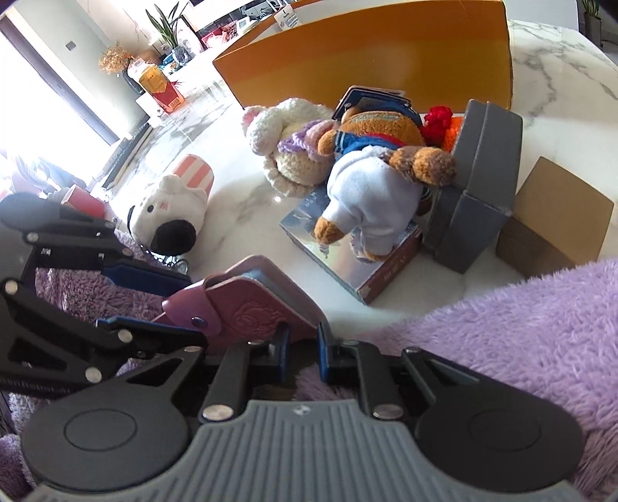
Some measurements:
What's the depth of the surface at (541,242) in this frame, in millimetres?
It's about 112 mm away.
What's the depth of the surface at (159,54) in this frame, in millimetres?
It's about 1855 mm away.
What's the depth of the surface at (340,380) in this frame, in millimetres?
It's about 88 mm away.
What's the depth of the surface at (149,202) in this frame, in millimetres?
It's about 246 mm away.
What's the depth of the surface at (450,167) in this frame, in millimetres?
It's about 101 mm away.
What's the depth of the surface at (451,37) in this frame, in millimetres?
It's about 161 mm away.
